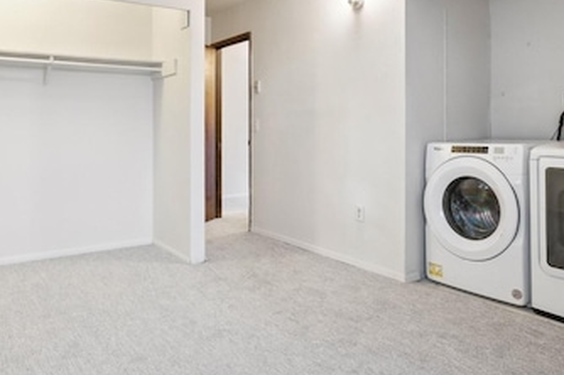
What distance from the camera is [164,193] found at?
4228 millimetres

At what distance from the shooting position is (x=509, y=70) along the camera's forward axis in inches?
143

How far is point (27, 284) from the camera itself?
10.9 feet

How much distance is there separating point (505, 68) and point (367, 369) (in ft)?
8.08

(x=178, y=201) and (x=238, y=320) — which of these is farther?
(x=178, y=201)

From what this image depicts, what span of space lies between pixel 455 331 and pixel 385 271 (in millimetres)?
954

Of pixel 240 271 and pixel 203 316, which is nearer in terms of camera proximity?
pixel 203 316

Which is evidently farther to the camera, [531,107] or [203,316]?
[531,107]

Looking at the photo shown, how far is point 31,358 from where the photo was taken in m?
2.31

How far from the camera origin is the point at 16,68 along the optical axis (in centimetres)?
370

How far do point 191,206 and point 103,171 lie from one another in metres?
0.93

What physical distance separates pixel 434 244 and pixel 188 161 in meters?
1.82

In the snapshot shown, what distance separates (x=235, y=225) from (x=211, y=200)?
52 cm

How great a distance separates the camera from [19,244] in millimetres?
3849

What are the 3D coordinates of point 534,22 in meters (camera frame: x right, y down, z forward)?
(1.70, -1.12, 3.45)

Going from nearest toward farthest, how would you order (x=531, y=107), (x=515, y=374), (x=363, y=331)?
(x=515, y=374)
(x=363, y=331)
(x=531, y=107)

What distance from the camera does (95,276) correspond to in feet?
11.6

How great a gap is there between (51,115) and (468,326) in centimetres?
323

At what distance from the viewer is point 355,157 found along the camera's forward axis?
379 cm

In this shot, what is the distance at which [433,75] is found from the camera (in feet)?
11.3

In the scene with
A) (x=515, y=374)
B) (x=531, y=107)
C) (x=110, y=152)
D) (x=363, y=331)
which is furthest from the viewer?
(x=110, y=152)

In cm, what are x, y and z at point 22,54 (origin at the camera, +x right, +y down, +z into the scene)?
(-188, -96, 351)

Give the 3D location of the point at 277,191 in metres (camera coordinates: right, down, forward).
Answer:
(-0.05, 0.02, 4.64)
